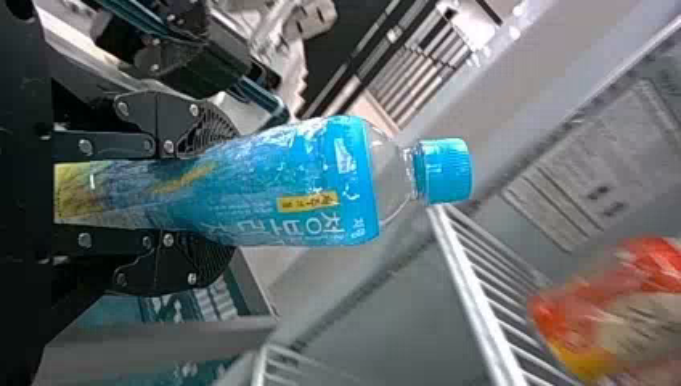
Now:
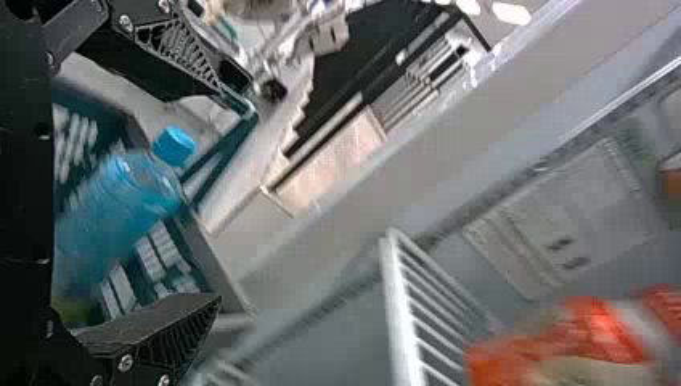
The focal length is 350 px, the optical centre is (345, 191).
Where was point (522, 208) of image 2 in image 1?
[560, 162]
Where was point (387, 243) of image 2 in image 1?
[435, 211]
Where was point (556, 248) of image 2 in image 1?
[594, 197]
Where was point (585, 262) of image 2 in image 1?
[623, 208]
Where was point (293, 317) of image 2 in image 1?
[342, 296]
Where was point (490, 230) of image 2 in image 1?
[529, 188]
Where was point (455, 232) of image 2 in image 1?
[495, 193]
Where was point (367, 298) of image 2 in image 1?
[413, 268]
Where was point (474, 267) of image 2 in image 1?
[515, 226]
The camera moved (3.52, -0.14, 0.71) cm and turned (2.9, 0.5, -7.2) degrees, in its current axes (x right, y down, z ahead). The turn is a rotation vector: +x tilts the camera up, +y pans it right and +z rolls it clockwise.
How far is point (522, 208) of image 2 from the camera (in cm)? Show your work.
Same point in image 1: (560, 162)
Lens distortion: small
With the camera's turn undone = (560, 162) rotated by (-2.9, -0.5, 7.2) degrees = (556, 207)
Shift in x = 556 - 522 = 34 px
Pixels from centre = 556 - 345 = 211 px
Depth = (focal length * move right - pixels from centre * move ahead) / shift = (350 * 3.52 - 211 * 0.71) / 34 = (1232 - 149.81) / 34 = 1082.19 / 34 = 31.8 cm
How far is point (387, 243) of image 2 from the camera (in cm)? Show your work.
Same point in image 1: (435, 211)
Lens distortion: small
With the camera's turn undone = (435, 211) rotated by (-2.9, -0.5, 7.2) degrees = (428, 240)
Shift in x = 428 - 387 = 41 px
Pixels from centre = 428 - 345 = 83 px
Depth = (focal length * move right - pixels from centre * move ahead) / shift = (350 * 3.52 - 83 * 0.71) / 41 = (1232 - 58.93) / 41 = 1173.07 / 41 = 28.6 cm
